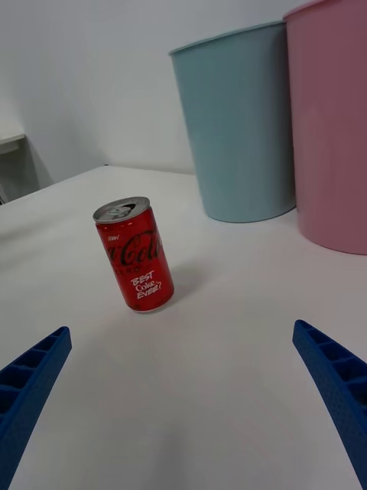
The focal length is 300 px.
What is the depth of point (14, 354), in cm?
28.7
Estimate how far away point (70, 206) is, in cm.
65.5
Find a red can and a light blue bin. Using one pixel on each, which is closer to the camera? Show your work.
Red can: at (130, 235), depth ≈ 25.4 cm
Light blue bin: at (236, 104), depth ≈ 33.9 cm
Depths: 25.4 < 33.9
Closer to the camera: red can
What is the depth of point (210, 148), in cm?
38.4
